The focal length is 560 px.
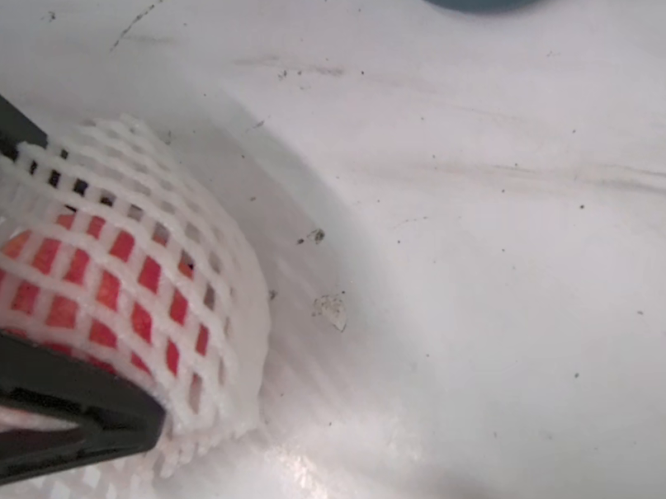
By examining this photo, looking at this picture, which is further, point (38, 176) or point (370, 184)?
point (370, 184)

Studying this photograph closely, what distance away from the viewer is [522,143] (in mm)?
164

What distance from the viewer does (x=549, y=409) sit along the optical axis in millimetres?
143

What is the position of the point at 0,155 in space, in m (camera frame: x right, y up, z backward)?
(-0.078, 0.020, -0.158)

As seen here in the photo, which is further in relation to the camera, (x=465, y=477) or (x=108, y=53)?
(x=108, y=53)

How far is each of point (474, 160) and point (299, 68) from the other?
2.94 inches

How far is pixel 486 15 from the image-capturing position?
0.592 ft

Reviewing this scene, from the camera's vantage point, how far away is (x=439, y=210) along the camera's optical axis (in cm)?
17.1

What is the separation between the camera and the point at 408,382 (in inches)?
6.41

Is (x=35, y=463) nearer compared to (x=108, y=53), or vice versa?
(x=35, y=463)

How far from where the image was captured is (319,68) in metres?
0.205

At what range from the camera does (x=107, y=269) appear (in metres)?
0.141

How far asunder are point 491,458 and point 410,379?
32mm

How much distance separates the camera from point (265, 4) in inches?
8.80

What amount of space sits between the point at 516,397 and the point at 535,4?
11.7 cm

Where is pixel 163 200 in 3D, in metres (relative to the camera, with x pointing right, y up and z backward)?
(-0.041, 0.011, -0.157)

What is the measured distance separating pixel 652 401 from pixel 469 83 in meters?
0.106

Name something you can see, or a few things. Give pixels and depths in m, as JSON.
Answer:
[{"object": "netted apple", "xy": [113, 287], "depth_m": 0.141}]
